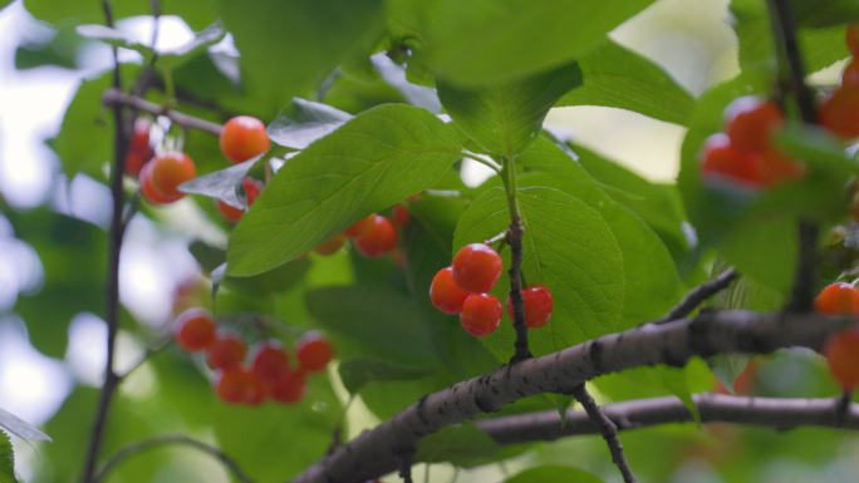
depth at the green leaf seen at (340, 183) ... 8 inches.
